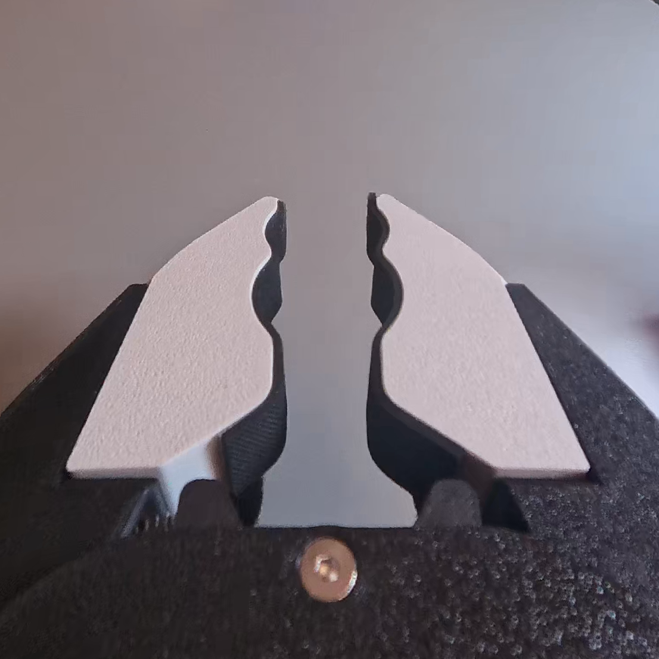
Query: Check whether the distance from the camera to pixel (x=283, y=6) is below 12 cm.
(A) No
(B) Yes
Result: (A) No
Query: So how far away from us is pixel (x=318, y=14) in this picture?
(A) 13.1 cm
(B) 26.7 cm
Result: (B) 26.7 cm
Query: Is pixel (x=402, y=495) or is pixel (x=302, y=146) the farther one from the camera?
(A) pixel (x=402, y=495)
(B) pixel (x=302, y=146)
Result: (B) pixel (x=302, y=146)
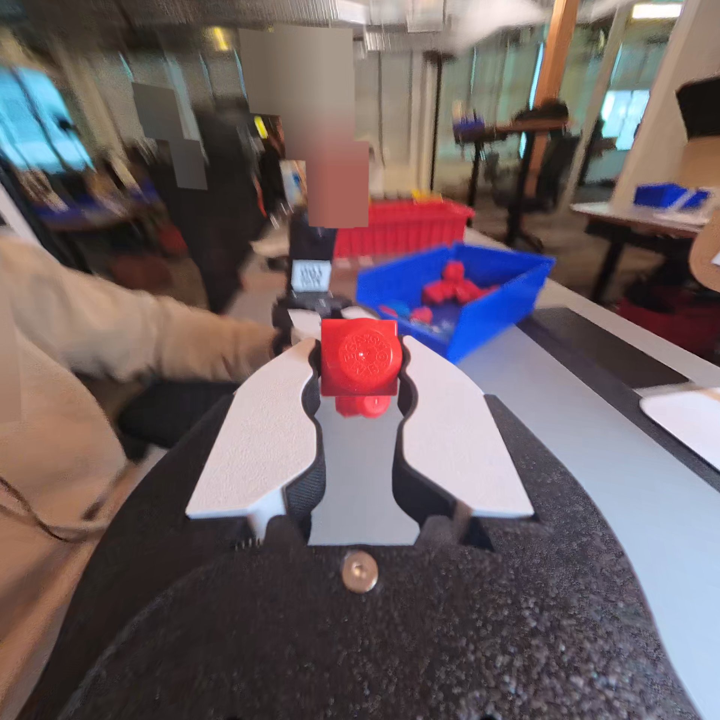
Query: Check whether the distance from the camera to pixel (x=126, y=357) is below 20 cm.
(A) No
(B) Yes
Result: (A) No
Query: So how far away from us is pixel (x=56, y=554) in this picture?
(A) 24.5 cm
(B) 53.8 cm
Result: (A) 24.5 cm
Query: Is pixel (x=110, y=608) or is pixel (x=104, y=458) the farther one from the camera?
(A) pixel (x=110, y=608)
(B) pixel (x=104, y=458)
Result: (B) pixel (x=104, y=458)
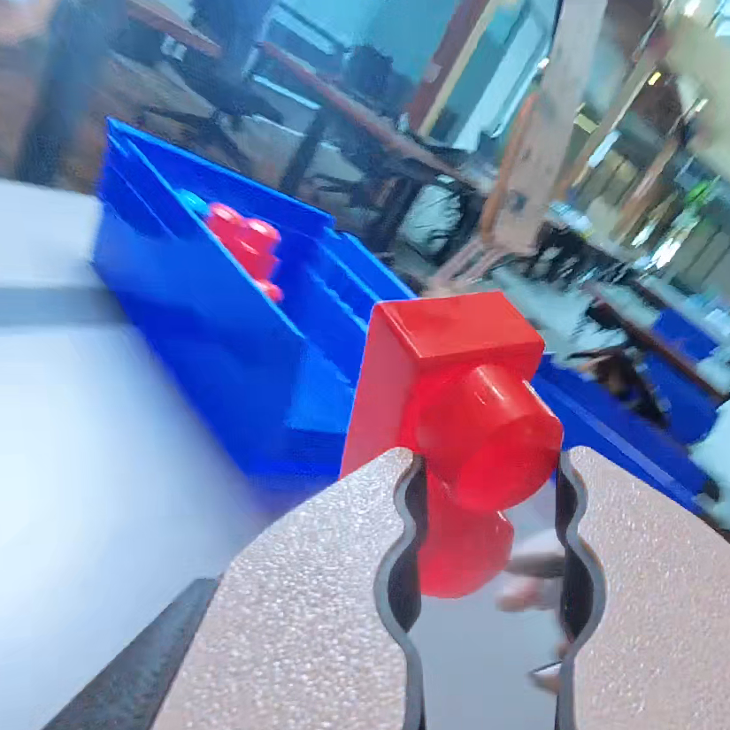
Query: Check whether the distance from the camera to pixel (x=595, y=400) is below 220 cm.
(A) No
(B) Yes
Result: (B) Yes
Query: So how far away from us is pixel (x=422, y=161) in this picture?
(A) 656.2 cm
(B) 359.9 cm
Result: (B) 359.9 cm
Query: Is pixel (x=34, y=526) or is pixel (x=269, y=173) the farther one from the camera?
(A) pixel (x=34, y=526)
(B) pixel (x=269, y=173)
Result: (B) pixel (x=269, y=173)
